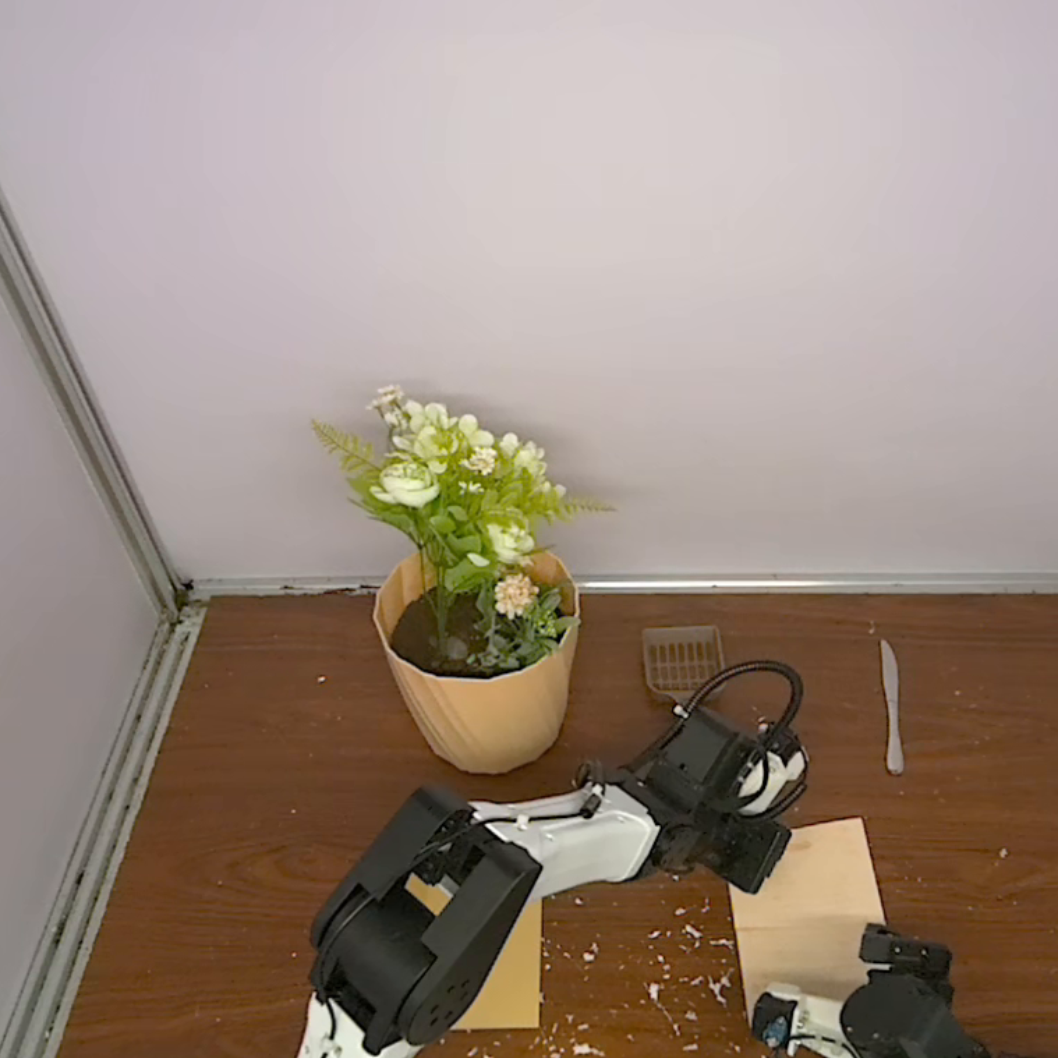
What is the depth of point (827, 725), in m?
1.11
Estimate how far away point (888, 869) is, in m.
0.99
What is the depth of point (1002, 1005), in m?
0.92
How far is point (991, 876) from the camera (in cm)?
99.0
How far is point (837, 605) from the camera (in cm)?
122.0
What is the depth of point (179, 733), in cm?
111.6
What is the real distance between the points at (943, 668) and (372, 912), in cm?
78.8
